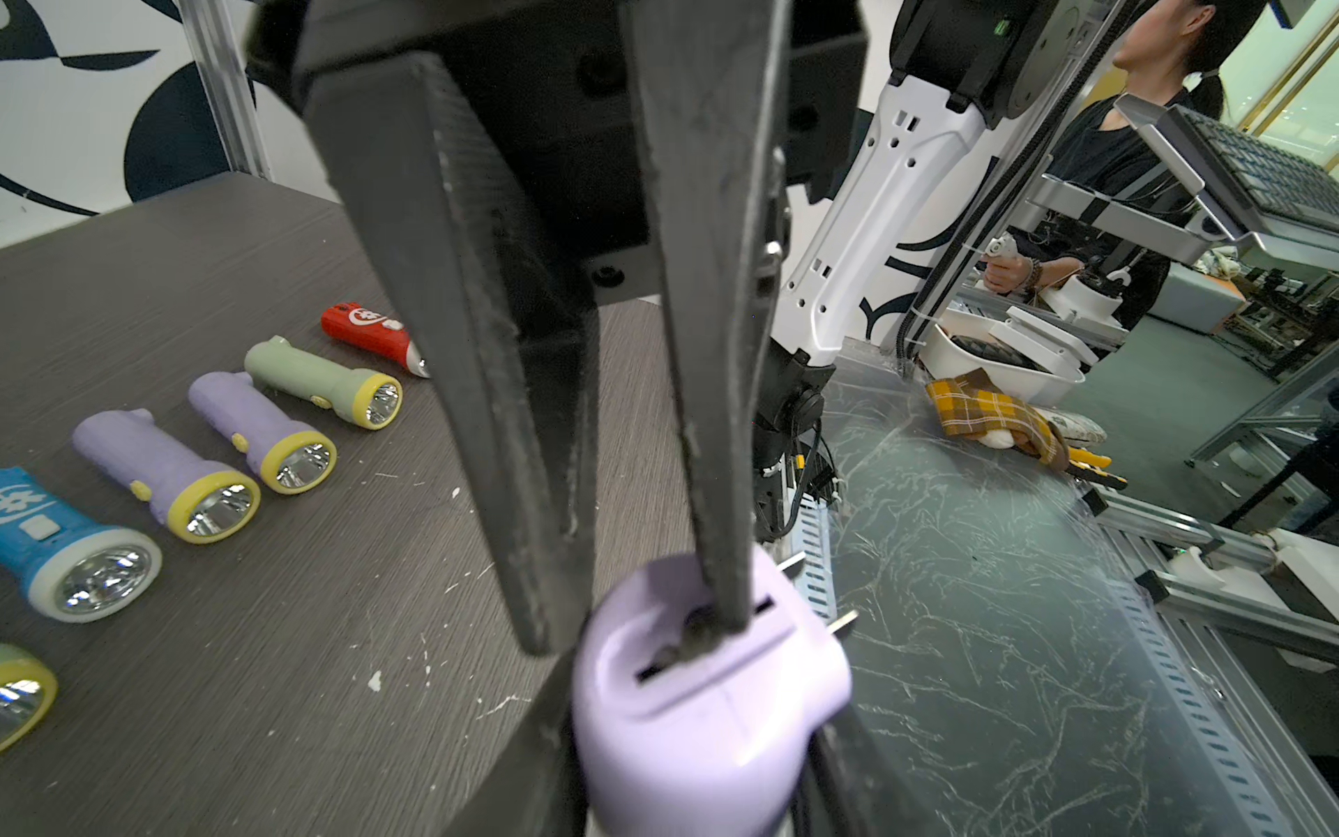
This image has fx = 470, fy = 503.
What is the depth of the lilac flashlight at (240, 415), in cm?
36.2
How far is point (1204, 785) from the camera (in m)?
0.384
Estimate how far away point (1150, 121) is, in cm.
44.5
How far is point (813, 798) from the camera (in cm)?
6.8
